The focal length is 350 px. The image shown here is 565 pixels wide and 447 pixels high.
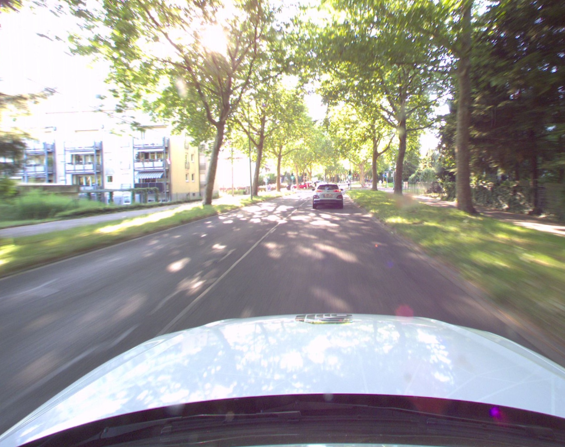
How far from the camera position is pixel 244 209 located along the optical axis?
69.3 ft

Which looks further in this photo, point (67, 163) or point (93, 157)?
point (93, 157)

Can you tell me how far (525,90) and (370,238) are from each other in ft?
33.6

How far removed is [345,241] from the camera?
904cm

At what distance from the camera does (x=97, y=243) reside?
9.29 meters

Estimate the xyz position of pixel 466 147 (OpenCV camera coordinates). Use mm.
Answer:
(7417, -2995, 13089)

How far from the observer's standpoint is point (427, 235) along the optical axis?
26.7 ft

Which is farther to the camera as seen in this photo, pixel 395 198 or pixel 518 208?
pixel 395 198

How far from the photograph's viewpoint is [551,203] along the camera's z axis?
1616 centimetres

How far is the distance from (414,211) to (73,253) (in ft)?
40.3

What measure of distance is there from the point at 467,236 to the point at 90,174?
48186 millimetres

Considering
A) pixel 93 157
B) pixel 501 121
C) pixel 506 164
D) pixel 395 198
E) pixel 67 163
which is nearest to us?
pixel 501 121

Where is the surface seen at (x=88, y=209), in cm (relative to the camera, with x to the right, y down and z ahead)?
(-1159, -98, 2272)

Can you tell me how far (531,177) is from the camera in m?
19.1

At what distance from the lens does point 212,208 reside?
20.3 metres

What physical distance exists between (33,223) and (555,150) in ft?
82.1

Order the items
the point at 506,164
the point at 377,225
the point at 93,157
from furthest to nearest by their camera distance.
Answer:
the point at 93,157
the point at 506,164
the point at 377,225

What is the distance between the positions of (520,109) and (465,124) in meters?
2.56

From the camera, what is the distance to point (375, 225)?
39.5ft

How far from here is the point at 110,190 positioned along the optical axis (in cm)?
4072

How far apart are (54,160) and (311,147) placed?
110ft

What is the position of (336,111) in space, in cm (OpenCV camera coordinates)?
(529, -1055, 3217)

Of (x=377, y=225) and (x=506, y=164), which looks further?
(x=506, y=164)
